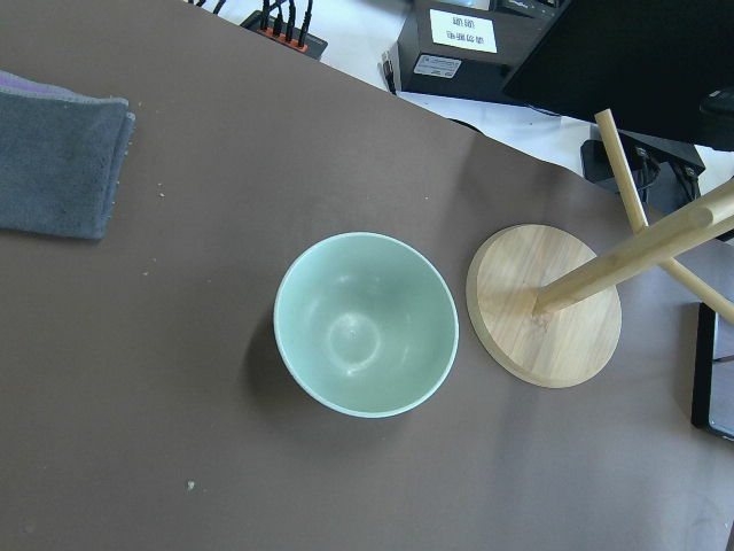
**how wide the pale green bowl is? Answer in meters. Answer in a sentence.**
The physical width of the pale green bowl comes out to 0.133m.

